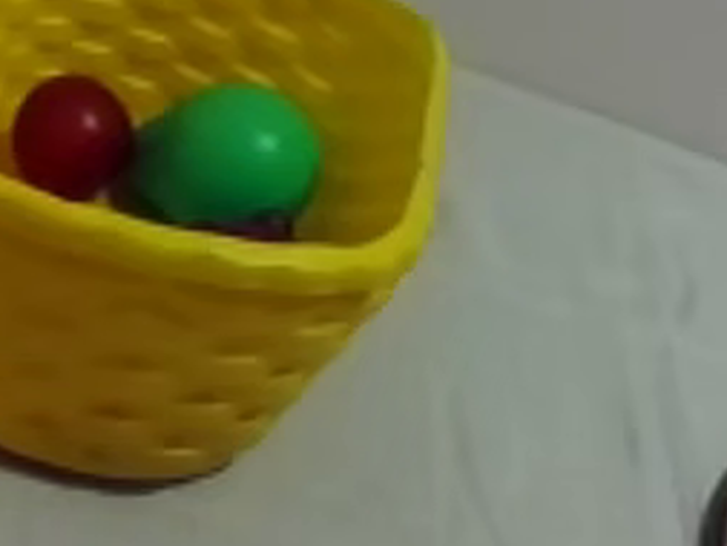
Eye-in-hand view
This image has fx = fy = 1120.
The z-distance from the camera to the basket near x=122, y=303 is 28.2 centimetres.
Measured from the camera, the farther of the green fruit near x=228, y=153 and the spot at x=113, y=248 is the green fruit near x=228, y=153.
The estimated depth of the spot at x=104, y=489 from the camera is 34.8 centimetres.
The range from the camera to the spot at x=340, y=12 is 44.9 centimetres.
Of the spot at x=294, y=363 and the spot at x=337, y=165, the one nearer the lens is the spot at x=294, y=363.
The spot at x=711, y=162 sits 68.9 centimetres from the camera.
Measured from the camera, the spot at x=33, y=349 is 29.8 centimetres away.
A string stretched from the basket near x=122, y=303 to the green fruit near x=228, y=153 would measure 13.8 centimetres.
